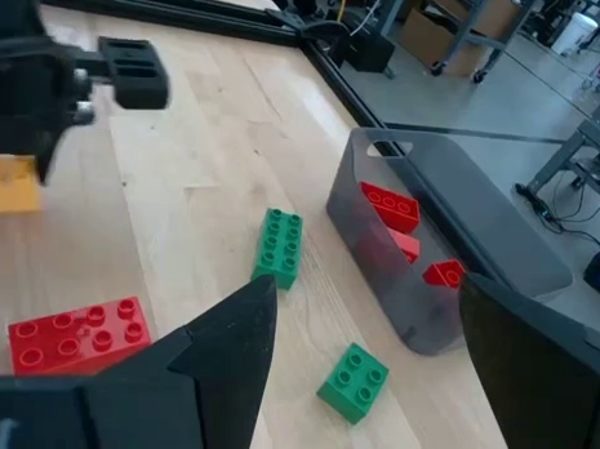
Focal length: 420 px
Which direction, right or left, gets the green block located at 351,389 over to the red block located at 70,343? -> left
Is the green block located at 351,389 narrower than a width of 70 millimetres? -> yes
